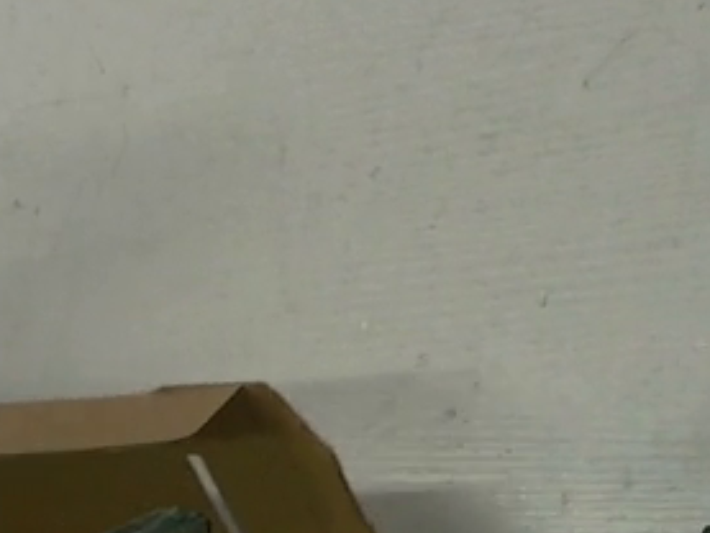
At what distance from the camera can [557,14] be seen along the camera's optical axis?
0.287 metres

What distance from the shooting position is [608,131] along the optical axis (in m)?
0.268

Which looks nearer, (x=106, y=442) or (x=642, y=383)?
(x=106, y=442)

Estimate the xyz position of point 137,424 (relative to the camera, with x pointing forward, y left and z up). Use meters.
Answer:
(0.212, 0.043, -0.031)

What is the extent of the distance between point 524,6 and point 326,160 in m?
0.075

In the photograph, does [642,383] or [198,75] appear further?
[198,75]

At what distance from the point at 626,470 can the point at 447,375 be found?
5.2cm

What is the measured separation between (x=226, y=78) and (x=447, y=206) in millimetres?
96

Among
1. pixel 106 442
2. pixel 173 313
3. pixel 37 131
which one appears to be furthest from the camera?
pixel 37 131

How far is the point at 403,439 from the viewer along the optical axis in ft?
0.874

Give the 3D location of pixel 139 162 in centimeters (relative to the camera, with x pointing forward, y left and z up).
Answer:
(33.5, 7.0, 3.4)

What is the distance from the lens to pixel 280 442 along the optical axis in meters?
0.214

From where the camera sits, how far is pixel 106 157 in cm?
34.2

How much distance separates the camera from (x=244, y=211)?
31.1 centimetres

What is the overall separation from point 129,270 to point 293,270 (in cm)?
5.8

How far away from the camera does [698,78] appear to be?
262 millimetres

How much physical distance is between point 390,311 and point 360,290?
0.038 feet

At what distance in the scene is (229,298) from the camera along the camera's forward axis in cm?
30.4

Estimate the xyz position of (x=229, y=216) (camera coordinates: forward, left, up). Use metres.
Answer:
(0.313, 0.038, 0.016)

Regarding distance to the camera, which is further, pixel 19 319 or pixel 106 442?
pixel 19 319

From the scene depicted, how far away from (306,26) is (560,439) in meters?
0.157

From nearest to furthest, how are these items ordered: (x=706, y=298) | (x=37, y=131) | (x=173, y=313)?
(x=706, y=298)
(x=173, y=313)
(x=37, y=131)

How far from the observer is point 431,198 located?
28.5 cm
